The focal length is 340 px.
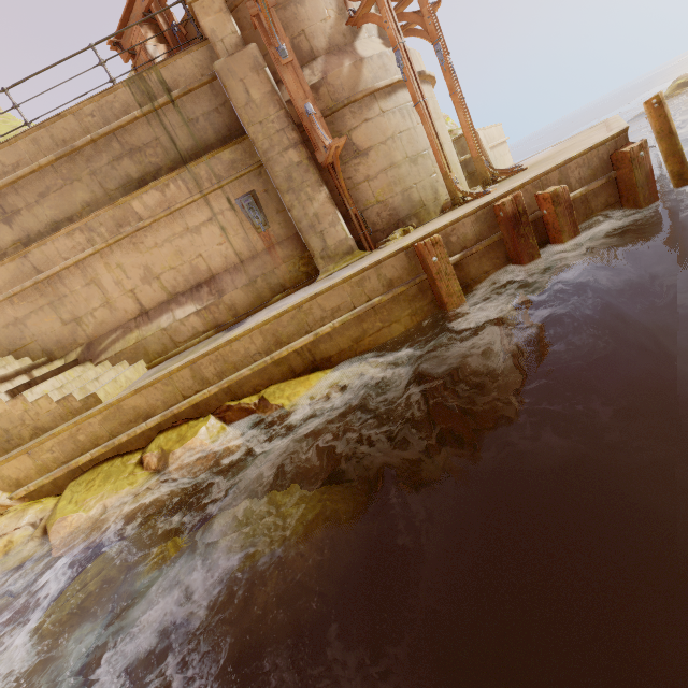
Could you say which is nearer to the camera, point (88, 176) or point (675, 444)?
point (675, 444)

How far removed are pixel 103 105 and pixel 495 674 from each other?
1157 cm

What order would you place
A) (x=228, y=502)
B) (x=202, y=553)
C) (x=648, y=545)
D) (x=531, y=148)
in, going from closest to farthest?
(x=648, y=545) → (x=202, y=553) → (x=228, y=502) → (x=531, y=148)

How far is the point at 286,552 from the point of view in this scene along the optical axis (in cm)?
360

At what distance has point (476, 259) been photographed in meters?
6.93

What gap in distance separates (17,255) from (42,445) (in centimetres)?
477

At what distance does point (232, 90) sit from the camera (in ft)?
25.7

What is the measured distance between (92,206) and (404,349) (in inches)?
322

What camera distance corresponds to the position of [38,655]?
3.80 metres

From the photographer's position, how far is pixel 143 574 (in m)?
4.38

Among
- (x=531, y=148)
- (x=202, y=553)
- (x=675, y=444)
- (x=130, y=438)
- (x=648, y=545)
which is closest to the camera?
(x=648, y=545)

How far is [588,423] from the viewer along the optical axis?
4.03 m

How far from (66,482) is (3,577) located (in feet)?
5.21

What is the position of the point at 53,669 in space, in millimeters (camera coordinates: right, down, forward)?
(-3069, 3432, 3631)

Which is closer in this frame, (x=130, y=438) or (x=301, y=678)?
(x=301, y=678)

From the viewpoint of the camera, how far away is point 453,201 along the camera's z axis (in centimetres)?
864

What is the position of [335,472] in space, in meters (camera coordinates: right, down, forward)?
(-0.13, 2.04, 5.46)

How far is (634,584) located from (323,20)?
36.6ft

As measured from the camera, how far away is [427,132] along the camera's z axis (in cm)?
823

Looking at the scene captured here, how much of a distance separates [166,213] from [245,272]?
226cm

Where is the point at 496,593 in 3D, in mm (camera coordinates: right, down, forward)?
(1291, 2122, 2920)

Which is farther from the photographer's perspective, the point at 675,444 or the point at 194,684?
the point at 675,444

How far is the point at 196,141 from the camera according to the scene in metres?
8.31
